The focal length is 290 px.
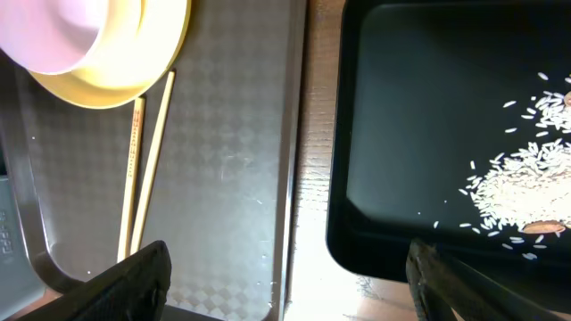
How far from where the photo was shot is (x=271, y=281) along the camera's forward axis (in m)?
0.261

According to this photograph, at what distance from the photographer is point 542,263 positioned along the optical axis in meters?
0.200

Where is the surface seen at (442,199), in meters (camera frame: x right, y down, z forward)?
(0.115, 0.029, 0.208)

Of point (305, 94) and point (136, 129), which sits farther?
point (136, 129)

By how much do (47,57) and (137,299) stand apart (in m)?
0.232

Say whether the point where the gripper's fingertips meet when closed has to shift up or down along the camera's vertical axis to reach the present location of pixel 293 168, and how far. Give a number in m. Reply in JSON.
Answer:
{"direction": "up", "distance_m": 0.027}

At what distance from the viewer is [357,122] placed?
0.688 ft

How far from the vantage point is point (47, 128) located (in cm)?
28.6

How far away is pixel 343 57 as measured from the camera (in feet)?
0.653

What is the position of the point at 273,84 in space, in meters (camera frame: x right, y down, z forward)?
(-0.007, -0.057, 0.219)

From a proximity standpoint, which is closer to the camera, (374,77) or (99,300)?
(99,300)

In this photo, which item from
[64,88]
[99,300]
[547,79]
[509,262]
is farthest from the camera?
[64,88]

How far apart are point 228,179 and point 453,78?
7.19 inches

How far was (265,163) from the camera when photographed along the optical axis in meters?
0.236

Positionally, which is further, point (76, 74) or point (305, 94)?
point (76, 74)

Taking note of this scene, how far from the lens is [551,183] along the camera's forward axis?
185mm

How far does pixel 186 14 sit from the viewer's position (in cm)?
21.5

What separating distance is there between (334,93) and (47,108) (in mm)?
275

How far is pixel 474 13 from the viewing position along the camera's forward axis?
177 millimetres

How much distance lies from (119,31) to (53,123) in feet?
0.471

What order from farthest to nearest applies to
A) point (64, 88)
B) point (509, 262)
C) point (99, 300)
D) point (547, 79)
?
point (64, 88) → point (509, 262) → point (547, 79) → point (99, 300)

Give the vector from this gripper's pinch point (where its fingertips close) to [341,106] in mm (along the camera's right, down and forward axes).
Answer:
(42, -73, 113)

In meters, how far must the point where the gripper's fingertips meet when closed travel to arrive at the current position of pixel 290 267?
0.173

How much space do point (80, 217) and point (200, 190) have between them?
0.151 metres

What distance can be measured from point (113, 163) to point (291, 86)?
188 mm

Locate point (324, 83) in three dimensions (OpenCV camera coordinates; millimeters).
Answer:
(30, -55, 210)

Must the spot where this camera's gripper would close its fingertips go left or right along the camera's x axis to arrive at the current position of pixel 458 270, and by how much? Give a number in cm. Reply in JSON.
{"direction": "right", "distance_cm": 4.7}
